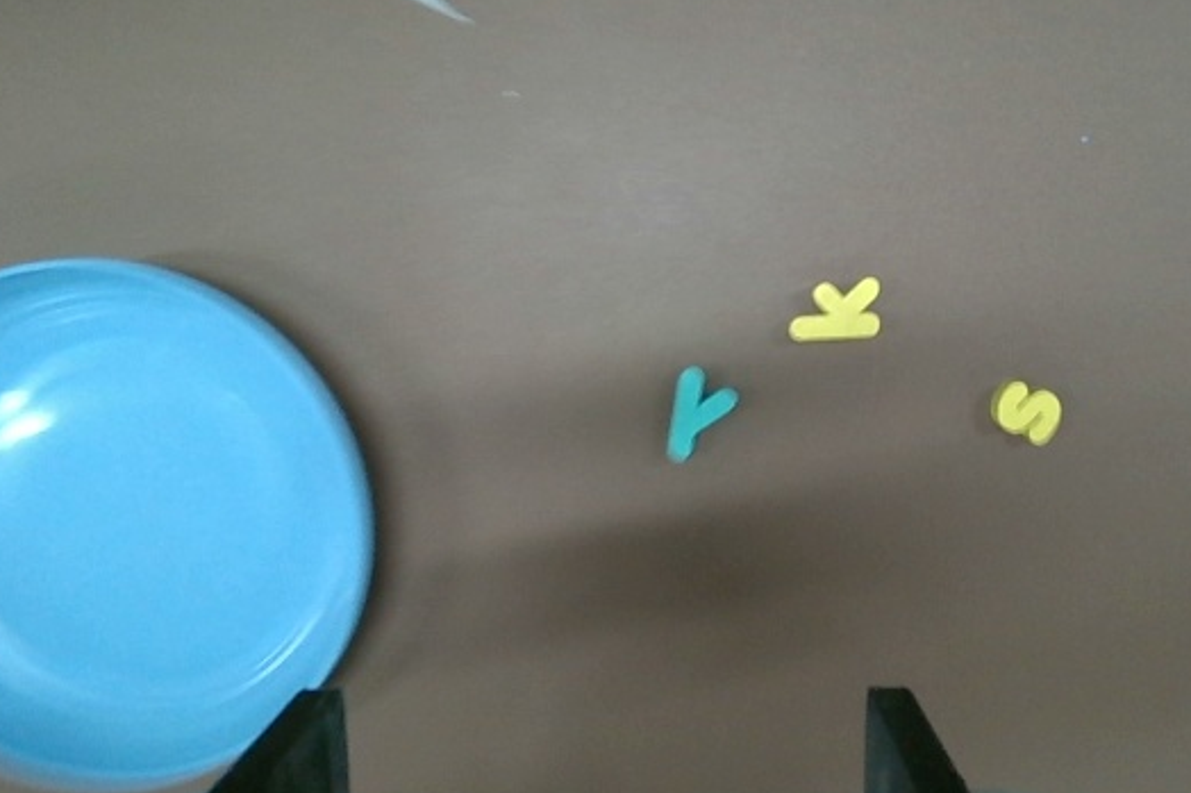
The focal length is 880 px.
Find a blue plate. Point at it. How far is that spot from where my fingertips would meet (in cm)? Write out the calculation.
Where the fingertips would meet: at (608, 706), depth ≈ 16.4 cm
Blue plate: at (153, 528), depth ≈ 33.7 cm
Forward = object depth - fingertip depth = 33.7 - 16.4 = 17.3 cm
Right of the fingertips ≈ -18.6 cm
Down from the fingertips ≈ -0.3 cm
Total distance = √(forward² + right² + down²) = √(17.3² + (-18.6)² + (-0.3)²) = 25.4 cm
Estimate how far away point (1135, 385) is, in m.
0.340
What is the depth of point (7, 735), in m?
0.335
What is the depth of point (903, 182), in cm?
33.1
